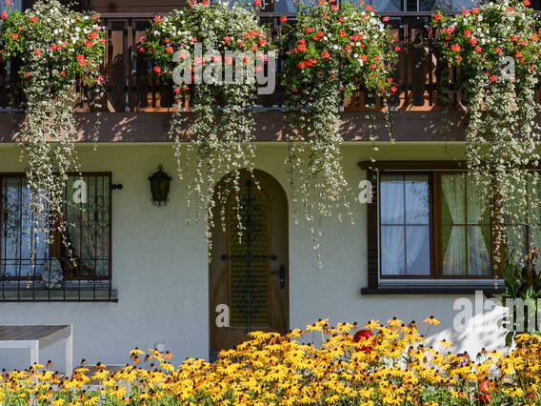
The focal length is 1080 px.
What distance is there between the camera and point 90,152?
12.3 meters

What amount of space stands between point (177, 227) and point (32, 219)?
166 cm

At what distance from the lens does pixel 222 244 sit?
12.7 m

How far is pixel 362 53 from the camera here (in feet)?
35.4

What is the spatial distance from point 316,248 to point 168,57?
104 inches

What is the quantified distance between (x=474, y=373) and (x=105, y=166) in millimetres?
5632

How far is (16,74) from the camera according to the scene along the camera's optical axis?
11.1m

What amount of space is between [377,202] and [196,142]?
8.49ft

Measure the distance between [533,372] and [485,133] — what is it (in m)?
3.42

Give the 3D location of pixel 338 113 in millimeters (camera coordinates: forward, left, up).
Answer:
(10964, -691, 905)

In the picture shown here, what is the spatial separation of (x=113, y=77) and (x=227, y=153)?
4.97 feet

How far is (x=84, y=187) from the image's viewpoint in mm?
12454

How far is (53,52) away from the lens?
1077 centimetres

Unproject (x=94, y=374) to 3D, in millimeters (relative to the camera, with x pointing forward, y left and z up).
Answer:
(10034, 1619, -1567)

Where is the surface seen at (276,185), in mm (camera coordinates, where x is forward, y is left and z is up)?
(12619, -70, 208)

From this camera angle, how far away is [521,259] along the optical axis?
1243 centimetres

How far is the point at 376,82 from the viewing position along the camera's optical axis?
35.6 feet

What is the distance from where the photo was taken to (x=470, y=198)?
41.2ft
